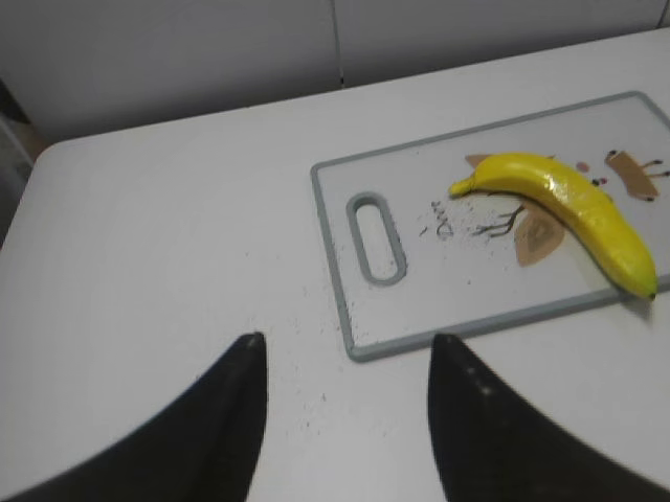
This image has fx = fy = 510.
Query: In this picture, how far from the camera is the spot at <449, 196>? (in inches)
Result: ~19.6 in
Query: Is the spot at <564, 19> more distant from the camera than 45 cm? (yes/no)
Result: yes
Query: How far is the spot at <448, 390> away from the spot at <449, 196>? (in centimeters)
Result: ~39.6 cm
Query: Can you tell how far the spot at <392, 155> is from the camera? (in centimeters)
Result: ~54.3 cm
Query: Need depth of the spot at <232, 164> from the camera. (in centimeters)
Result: ~57.1 cm
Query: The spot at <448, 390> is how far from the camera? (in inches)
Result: ~4.6 in
